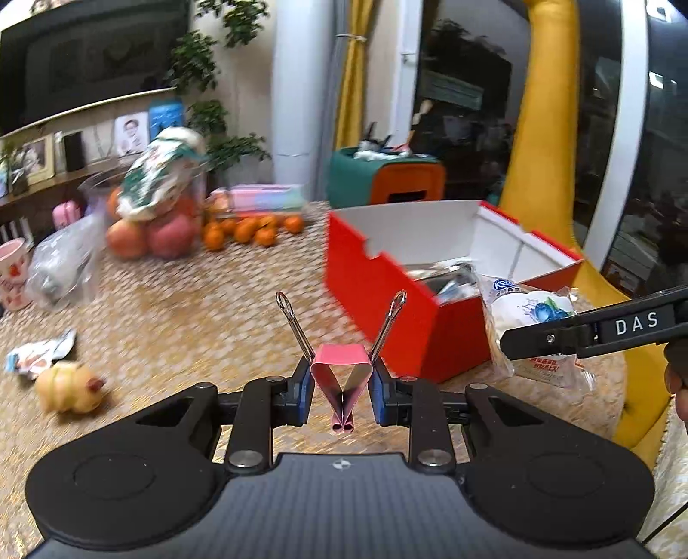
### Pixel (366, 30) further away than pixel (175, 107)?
no

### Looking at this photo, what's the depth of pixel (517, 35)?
about 1.74 m

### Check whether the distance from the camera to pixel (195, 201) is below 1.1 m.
yes

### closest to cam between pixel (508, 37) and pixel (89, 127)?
pixel (89, 127)

